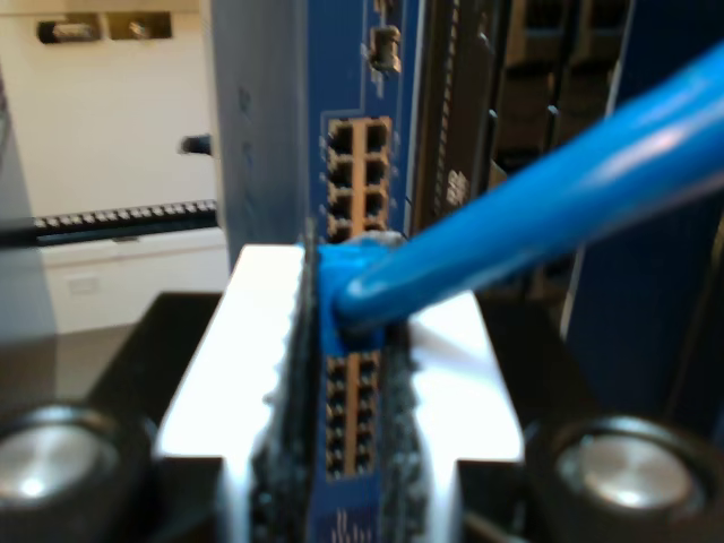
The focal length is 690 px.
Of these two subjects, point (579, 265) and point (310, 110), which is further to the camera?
point (579, 265)

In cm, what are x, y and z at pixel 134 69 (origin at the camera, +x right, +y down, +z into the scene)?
(-98.3, -83.1, 289.0)

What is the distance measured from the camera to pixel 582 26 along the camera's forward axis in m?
0.26

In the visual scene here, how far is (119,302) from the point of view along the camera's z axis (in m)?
2.98

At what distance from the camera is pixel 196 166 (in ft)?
10.18

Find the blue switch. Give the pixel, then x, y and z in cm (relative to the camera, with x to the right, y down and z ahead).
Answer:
[351, 158], at (-0.7, -4.3, 27.0)

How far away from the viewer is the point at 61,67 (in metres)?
2.80

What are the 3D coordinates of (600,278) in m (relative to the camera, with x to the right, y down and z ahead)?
(0.118, 0.005, 0.356)

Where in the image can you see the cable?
[533, 216]

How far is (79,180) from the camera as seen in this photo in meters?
2.96

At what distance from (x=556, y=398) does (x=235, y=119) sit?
13.40 inches

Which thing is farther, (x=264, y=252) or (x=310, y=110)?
(x=310, y=110)

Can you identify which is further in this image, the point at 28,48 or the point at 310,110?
the point at 28,48

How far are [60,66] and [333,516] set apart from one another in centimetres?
288.9

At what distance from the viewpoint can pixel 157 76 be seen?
9.597 ft

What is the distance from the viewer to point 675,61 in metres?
0.29

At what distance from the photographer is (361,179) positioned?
10.80 inches

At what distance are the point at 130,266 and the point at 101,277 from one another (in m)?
0.13

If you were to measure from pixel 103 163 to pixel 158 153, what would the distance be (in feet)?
0.76
